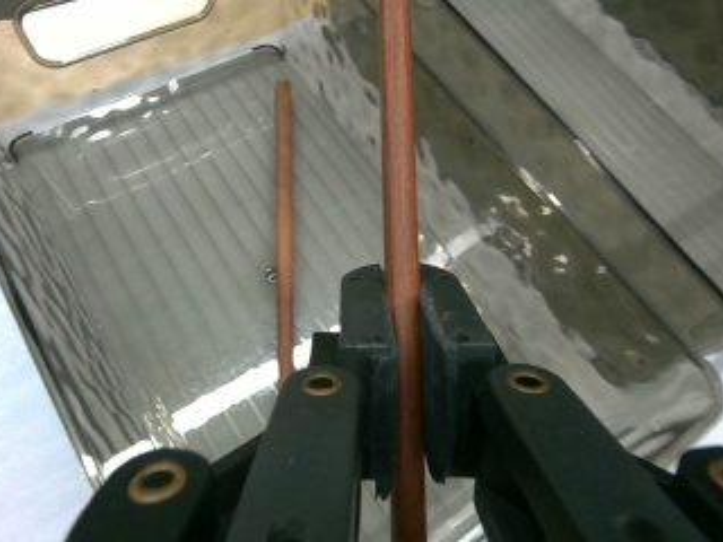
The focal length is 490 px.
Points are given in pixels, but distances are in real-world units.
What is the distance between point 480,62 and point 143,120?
166 mm

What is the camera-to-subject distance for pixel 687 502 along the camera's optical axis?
2.20 inches

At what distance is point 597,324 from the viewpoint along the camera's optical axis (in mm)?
170

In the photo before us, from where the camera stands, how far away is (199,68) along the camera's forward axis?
26.4 cm

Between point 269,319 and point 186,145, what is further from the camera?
point 186,145

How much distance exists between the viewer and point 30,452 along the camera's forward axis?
17.7 cm

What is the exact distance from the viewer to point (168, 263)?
0.215 meters

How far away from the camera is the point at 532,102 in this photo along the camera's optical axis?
0.183 metres

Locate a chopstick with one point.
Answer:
(396,170)

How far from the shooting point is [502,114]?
0.648 ft

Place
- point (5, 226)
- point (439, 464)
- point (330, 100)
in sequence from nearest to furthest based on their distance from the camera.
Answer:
point (439, 464)
point (5, 226)
point (330, 100)

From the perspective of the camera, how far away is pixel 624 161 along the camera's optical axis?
274 mm

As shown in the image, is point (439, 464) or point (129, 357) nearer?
point (439, 464)

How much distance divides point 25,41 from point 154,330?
13.7cm

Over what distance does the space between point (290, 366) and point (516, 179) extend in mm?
113

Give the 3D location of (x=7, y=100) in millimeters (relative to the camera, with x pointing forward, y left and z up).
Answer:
(224, 164, 79)

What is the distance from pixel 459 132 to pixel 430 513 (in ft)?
0.475

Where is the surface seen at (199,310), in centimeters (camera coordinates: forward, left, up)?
(20.7, 6.9, -1.7)
